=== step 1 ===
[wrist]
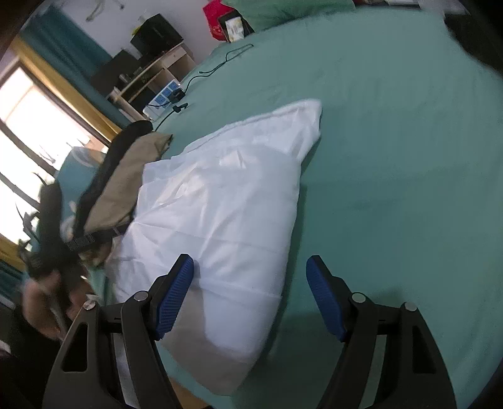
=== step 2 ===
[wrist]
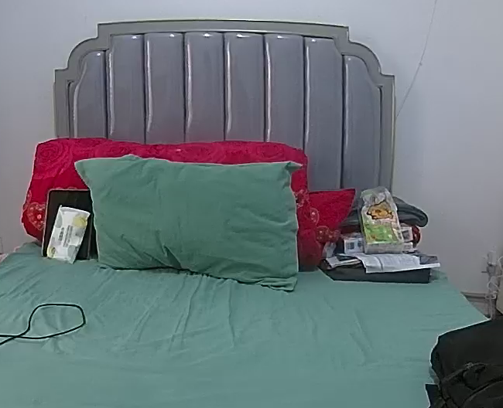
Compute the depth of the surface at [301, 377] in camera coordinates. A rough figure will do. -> 807 mm
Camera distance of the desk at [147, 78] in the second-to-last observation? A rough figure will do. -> 1218 mm
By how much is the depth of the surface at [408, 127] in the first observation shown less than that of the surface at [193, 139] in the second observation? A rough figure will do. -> 1815 mm
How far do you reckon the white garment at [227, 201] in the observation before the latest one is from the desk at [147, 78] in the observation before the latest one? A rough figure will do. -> 1796 mm
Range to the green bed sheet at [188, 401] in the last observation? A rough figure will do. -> 706 mm
